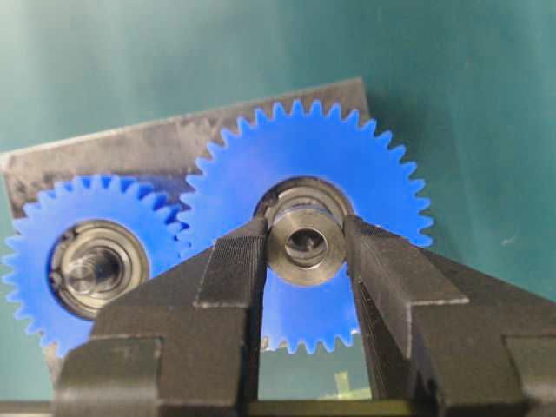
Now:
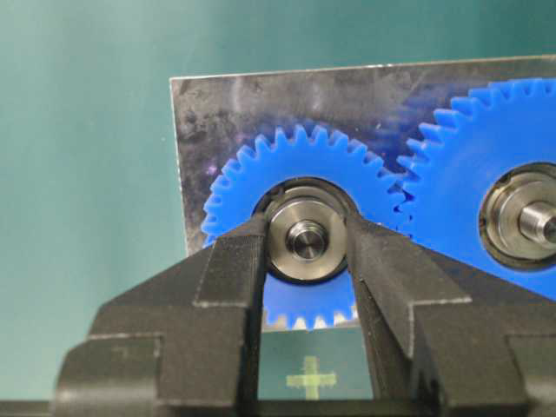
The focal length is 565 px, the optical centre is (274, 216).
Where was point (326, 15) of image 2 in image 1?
[145, 82]
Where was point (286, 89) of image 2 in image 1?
[100, 149]
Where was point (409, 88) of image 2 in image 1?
[210, 132]
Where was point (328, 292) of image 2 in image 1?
hidden
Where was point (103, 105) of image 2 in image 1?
out of view
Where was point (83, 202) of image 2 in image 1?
out of view
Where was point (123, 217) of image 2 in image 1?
out of view
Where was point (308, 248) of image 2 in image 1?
[82, 282]
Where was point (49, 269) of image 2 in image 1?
out of view
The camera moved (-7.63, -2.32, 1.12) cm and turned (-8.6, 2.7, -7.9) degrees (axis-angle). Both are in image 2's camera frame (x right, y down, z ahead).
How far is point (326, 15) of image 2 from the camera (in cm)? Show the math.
Same point in image 1: (145, 82)
Lens distortion: small
With the camera's turn undone = (145, 82) rotated by (8.6, -2.7, 7.9) degrees = (136, -33)
Shift in x = 136 - 326 = -190 px
Pixels from centre = 136 - 274 = -138 px
Depth = (focal length × move right - pixels from centre × move ahead) / shift = (565 × (-7.63) - (-138) × 1.12) / (-190) = (-4310.95 - (-154.56)) / (-190) = -4156.39 / (-190) = 21.9 cm
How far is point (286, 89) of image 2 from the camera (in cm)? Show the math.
Same point in image 1: (100, 149)
Lens distortion: small
With the camera's turn undone = (100, 149) rotated by (8.6, -2.7, 7.9) degrees = (82, 33)
Shift in x = 82 - 286 = -204 px
Pixels from centre = 82 - 274 = -192 px
Depth = (focal length × move right - pixels from centre × move ahead) / shift = (565 × (-7.63) - (-192) × 1.12) / (-204) = (-4310.95 - (-215.04)) / (-204) = -4095.91 / (-204) = 20.1 cm
